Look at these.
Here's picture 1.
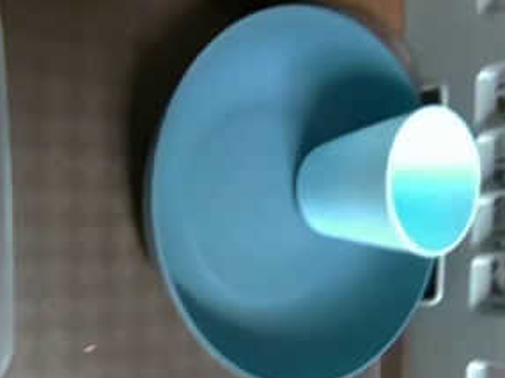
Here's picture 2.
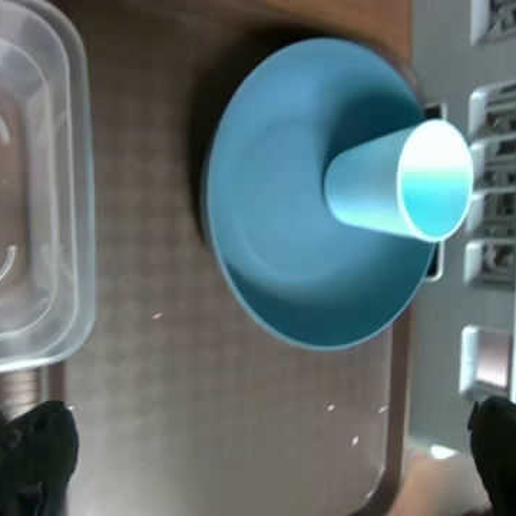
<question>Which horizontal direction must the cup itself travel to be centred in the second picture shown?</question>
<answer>left</answer>
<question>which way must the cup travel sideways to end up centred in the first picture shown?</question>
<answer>left</answer>
